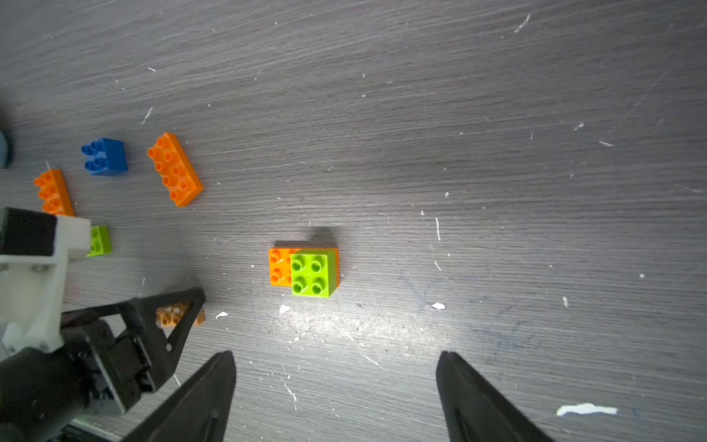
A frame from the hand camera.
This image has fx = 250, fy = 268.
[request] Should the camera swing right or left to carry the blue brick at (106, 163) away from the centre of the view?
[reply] right
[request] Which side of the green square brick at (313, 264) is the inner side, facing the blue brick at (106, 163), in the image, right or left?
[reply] left
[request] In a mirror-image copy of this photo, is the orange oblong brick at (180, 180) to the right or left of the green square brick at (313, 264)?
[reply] right
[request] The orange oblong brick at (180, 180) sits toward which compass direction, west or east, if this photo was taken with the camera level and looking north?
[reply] west
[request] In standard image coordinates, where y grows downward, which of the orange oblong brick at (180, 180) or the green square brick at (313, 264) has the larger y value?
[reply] the green square brick
